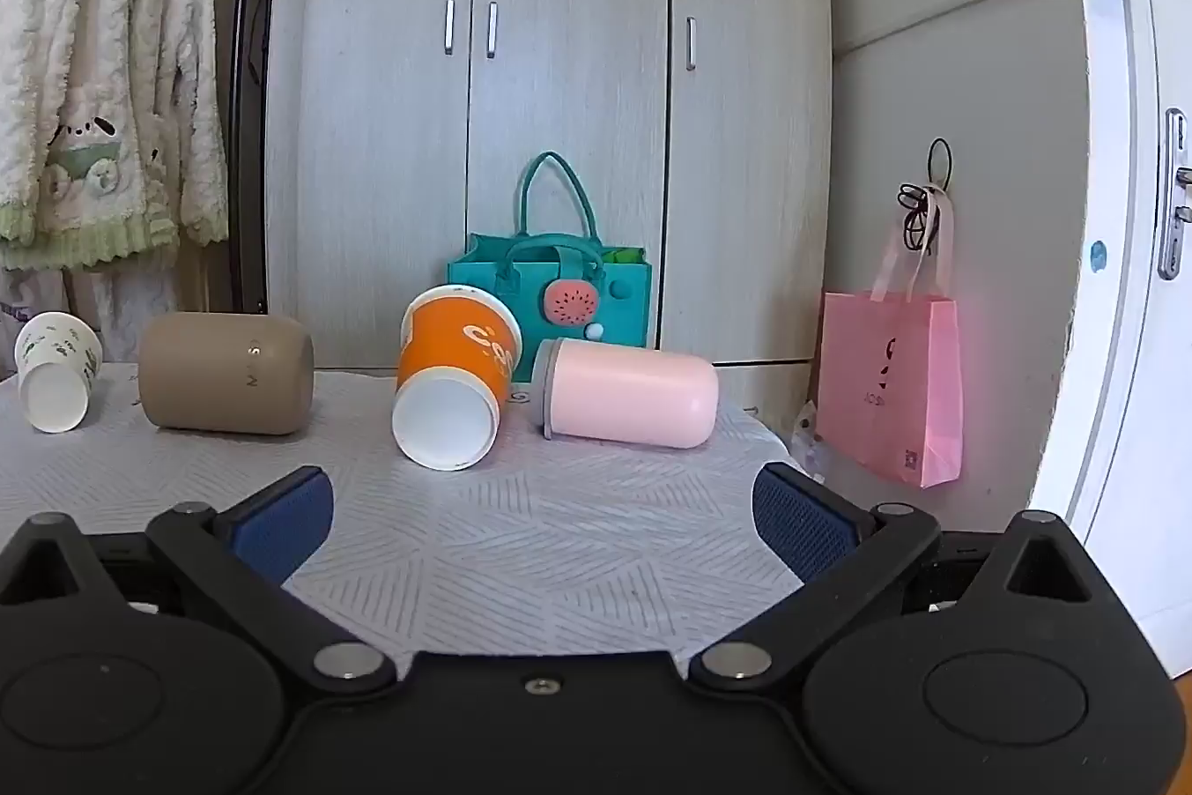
To shift a zoomed-in viewing window from the tan tumbler at (211, 370) over to the orange paper cup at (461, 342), would the window move right or left?

right

If you nudge a selection box from the orange paper cup to the tan tumbler at (211, 370) on this image using arrow keys, do you press left or right?

left

